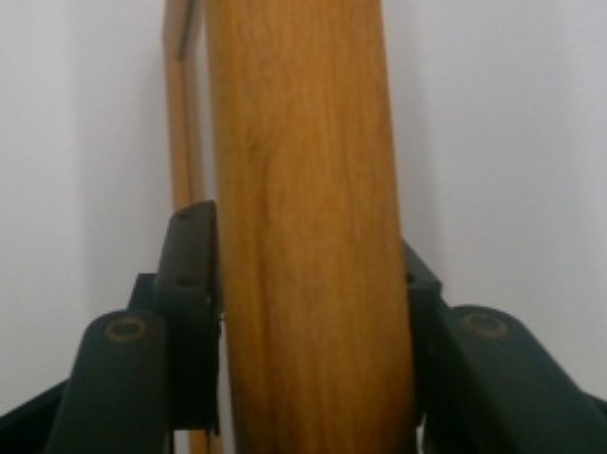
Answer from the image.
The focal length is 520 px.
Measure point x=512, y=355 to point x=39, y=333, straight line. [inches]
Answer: It's about 6.3 inches.
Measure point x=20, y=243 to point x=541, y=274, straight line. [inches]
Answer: It's about 7.2 inches.
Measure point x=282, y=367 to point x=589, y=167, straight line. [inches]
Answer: It's about 6.6 inches.
